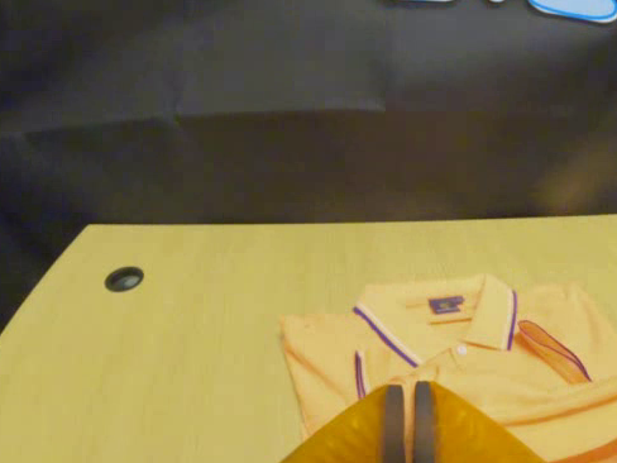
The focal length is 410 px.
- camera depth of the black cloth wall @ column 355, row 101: 20.6 inches.
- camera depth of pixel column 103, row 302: 18.3 inches.
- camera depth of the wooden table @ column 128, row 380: 14.1 inches.
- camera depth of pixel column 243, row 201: 24.6 inches.
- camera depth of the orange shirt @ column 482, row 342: 14.2 inches.
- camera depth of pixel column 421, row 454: 3.3 inches.
